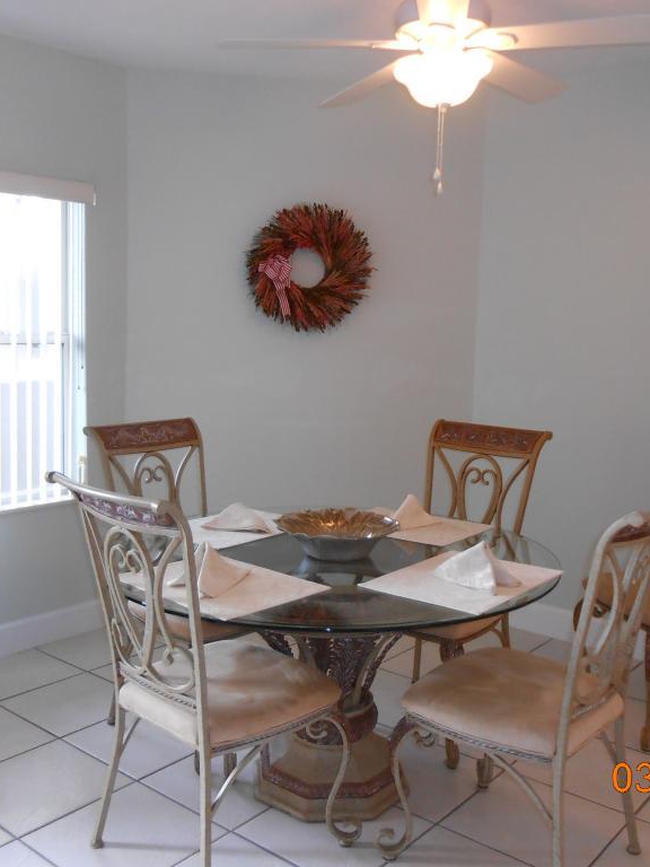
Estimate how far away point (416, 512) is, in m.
2.92
